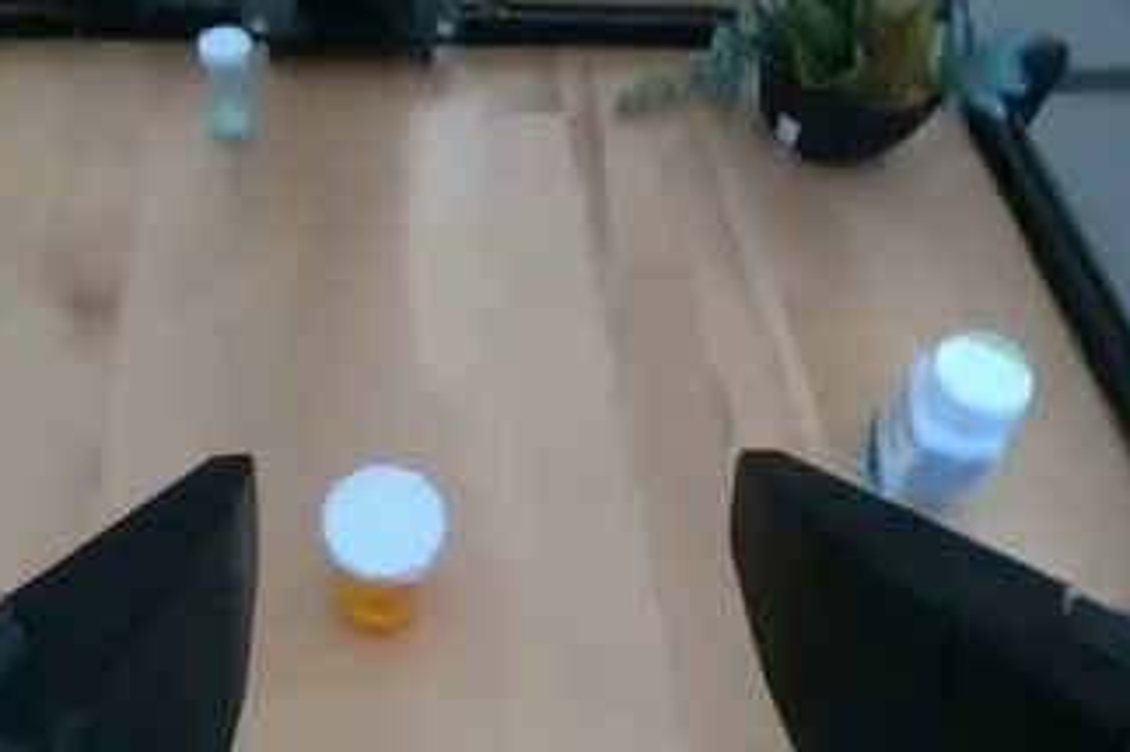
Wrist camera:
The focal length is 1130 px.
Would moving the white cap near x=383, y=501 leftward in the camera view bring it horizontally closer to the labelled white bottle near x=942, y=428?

no

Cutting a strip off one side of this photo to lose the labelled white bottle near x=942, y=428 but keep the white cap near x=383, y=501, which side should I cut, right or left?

right

